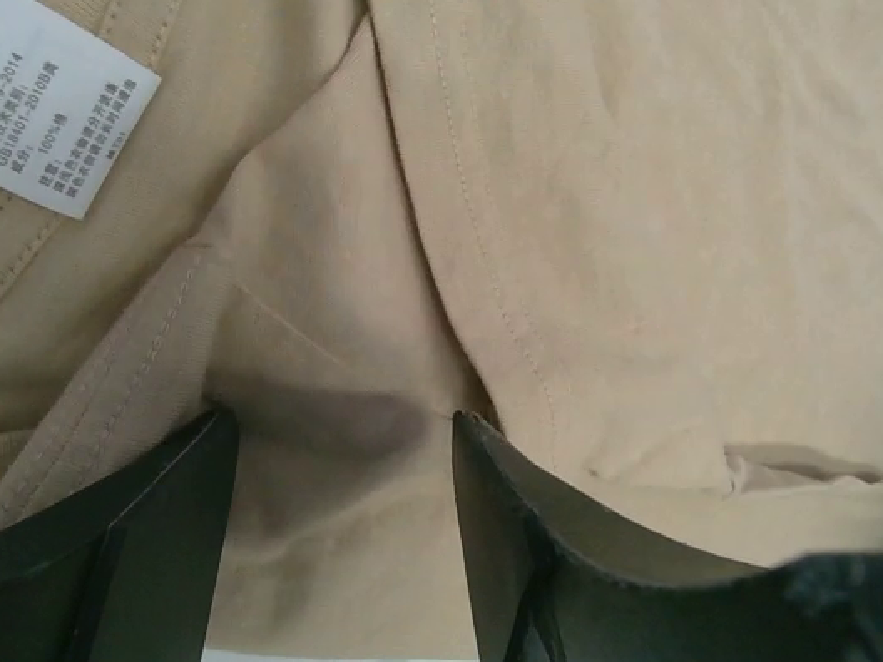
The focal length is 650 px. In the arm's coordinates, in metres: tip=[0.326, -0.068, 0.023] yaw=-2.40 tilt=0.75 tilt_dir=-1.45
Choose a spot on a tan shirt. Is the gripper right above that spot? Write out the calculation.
Tan shirt: pixel (554, 168)
Going straight down, the gripper lands at: (328, 413)
Offset right in the image: about 0.072 m
Offset up in the image: about 0.056 m
Image right, in the arm's axes = (cos(yaw), sin(yaw)) = (cos(-2.40), sin(-2.40)) = (-0.737, -0.675)
Image up, in the arm's axes = (-sin(yaw), cos(yaw)) = (0.675, -0.737)
Move = offset right * image right + offset up * image up = 0.072 * (-0.737, -0.675) + 0.056 * (0.675, -0.737) = (-0.015, -0.090) m
Target = tip + move = (0.326, -0.068) + (-0.015, -0.090) = (0.311, -0.158) m
Length of the move = sqrt((-0.015)^2 + (-0.090)^2) = 0.091 m
Lined up (within 0.02 m)? 0.091 >= 0.02, so no
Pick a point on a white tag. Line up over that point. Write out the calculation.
White tag: pixel (34, 106)
Going straight down, the gripper lands at: (328, 413)
Offset right in the image: about -0.055 m
Offset up in the image: about 0.068 m
Image right, in the arm's axes = (cos(yaw), sin(yaw)) = (cos(-2.40), sin(-2.40)) = (-0.737, -0.675)
Image up, in the arm's axes = (-sin(yaw), cos(yaw)) = (0.675, -0.737)
Move = offset right * image right + offset up * image up = -0.055 * (-0.737, -0.675) + 0.068 * (0.675, -0.737) = (0.086, -0.013) m
Target = tip + move = (0.326, -0.068) + (0.086, -0.013) = (0.412, -0.081) m
Length of the move = sqrt(0.086^2 + (-0.013)^2) = 0.087 m
Lined up already (within 0.02 m)? 0.087 >= 0.02, so no
